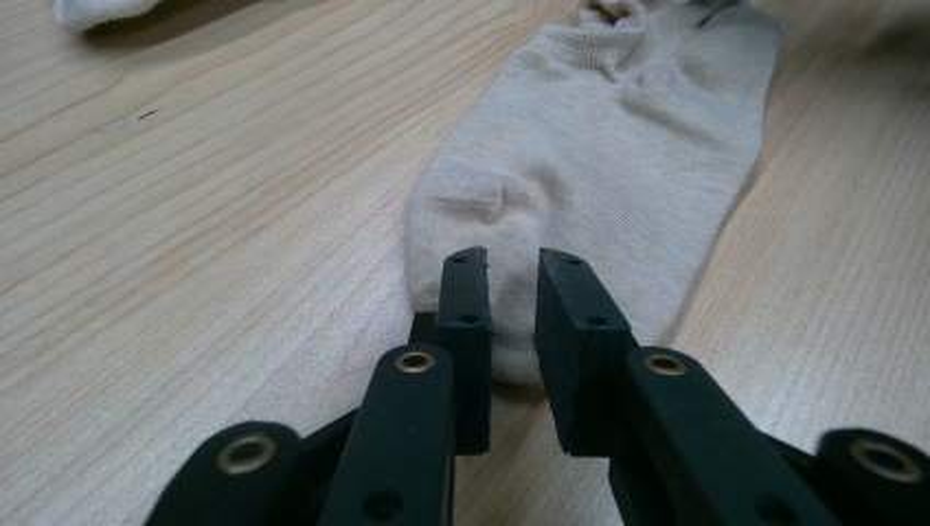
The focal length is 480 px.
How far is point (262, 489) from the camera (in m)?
0.050
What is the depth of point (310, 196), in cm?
13.4
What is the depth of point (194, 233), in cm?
12.5
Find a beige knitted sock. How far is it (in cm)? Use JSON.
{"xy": [593, 167], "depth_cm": 13.1}
